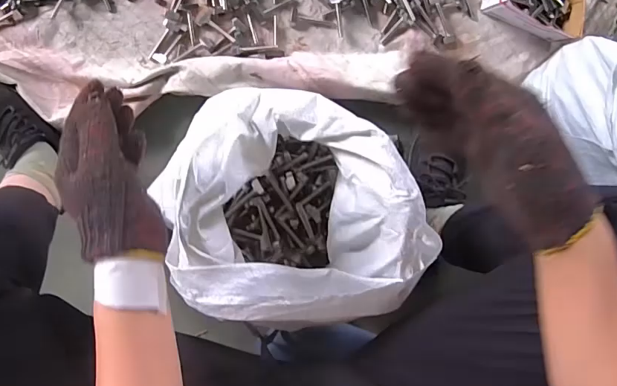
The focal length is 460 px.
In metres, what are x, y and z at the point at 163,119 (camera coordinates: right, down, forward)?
(-0.201, -0.105, 0.611)

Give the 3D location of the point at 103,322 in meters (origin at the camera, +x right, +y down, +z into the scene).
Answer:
(-0.138, 0.086, 0.276)

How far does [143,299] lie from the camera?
0.284 m

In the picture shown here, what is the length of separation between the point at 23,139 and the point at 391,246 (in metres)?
0.449

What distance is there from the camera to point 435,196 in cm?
56.4

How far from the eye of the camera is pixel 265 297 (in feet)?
1.326

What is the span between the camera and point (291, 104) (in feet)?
1.349

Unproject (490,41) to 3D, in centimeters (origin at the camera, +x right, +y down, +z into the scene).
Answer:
(28.6, -24.1, 64.8)

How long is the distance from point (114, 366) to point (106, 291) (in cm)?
5.2

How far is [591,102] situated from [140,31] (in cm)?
59.9

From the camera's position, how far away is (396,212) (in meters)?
0.388

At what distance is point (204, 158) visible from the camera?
42.0cm

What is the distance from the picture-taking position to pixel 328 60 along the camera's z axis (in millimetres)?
600

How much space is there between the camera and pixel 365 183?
40.6 cm

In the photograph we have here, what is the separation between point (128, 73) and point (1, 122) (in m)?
0.192

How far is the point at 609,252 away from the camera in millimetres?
232
